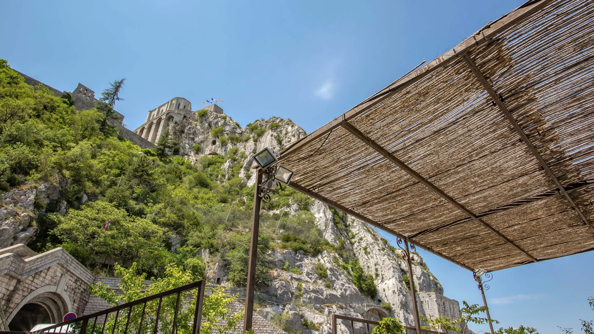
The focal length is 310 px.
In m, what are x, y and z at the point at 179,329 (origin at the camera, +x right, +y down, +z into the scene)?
(-2.50, 3.47, 6.72)

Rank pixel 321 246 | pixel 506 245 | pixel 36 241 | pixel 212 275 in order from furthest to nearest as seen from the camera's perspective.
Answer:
pixel 321 246 > pixel 212 275 > pixel 36 241 > pixel 506 245

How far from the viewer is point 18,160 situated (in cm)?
1338

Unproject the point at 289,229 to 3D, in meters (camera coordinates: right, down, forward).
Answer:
(-0.60, 4.96, 25.03)

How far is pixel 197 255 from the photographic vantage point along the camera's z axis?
56.7 feet

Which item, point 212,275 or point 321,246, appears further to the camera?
point 321,246

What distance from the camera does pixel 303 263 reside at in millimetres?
20984

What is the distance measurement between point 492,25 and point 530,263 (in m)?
6.08

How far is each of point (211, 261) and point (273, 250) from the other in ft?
14.2

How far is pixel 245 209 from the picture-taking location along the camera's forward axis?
26.3 m

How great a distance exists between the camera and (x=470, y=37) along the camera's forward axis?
2.28 m

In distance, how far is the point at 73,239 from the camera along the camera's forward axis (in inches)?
507

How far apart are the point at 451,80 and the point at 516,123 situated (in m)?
0.87

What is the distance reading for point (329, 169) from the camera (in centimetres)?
379

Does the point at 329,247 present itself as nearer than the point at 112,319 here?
No

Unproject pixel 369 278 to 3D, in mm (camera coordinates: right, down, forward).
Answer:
(5393, 8349, 23484)

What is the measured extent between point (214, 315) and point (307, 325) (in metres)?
9.55

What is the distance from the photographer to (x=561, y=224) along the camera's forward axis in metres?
4.93

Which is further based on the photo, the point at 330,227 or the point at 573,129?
the point at 330,227

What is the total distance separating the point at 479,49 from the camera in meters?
2.37

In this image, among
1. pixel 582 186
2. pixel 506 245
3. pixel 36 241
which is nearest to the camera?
pixel 582 186

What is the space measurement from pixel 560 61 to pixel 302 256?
20198 mm

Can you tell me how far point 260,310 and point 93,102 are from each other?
26788mm
